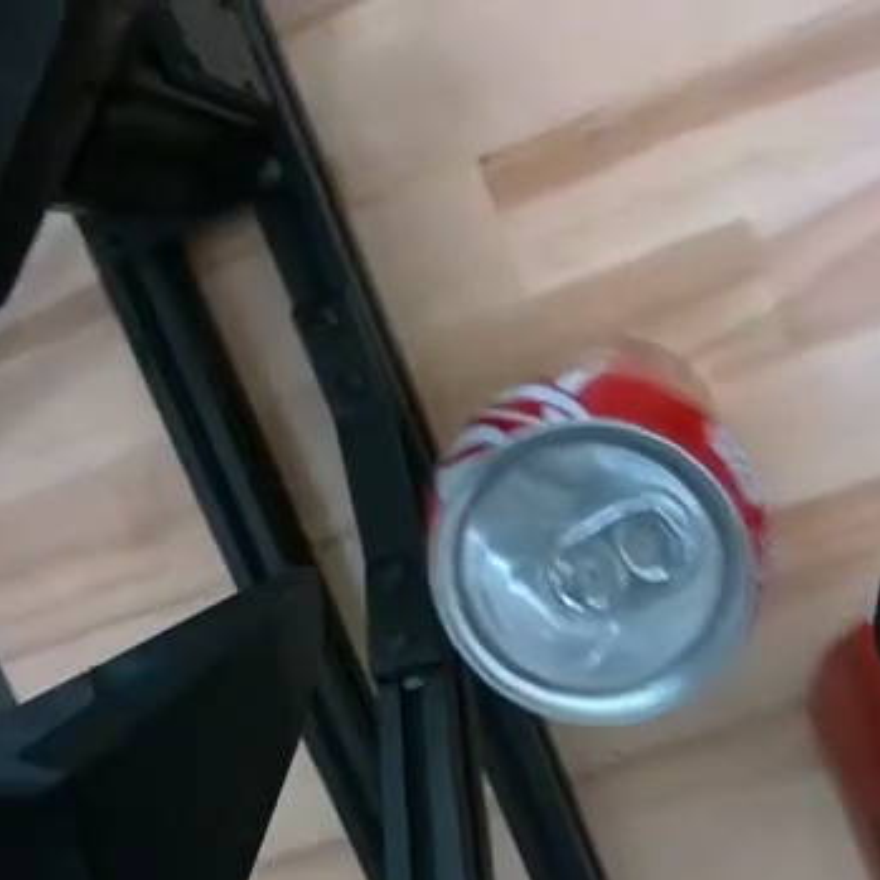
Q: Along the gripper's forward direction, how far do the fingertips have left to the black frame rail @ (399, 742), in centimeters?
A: approximately 6.9 cm
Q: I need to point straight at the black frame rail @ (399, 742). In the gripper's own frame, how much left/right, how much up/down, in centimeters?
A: left: 4.2 cm, then down: 7.9 cm
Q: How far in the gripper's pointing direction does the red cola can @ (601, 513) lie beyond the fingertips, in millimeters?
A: approximately 32 mm
